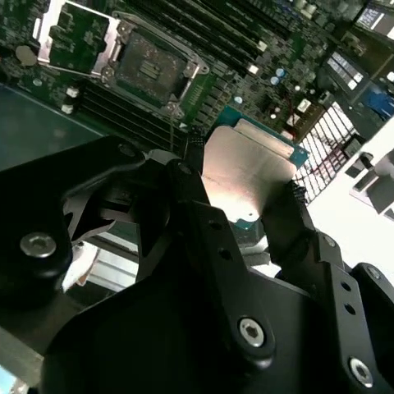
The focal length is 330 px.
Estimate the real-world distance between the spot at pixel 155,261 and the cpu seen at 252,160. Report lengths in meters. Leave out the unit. 0.075
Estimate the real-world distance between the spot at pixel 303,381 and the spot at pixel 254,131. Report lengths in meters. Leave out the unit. 0.096
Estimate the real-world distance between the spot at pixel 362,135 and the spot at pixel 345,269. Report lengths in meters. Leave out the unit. 0.137
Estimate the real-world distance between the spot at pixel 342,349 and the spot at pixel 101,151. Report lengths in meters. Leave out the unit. 0.083
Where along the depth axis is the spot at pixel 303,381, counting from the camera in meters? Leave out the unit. 0.064
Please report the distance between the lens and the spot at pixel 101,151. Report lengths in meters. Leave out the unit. 0.101
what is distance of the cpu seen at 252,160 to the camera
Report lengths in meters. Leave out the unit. 0.147
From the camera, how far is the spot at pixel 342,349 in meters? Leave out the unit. 0.068
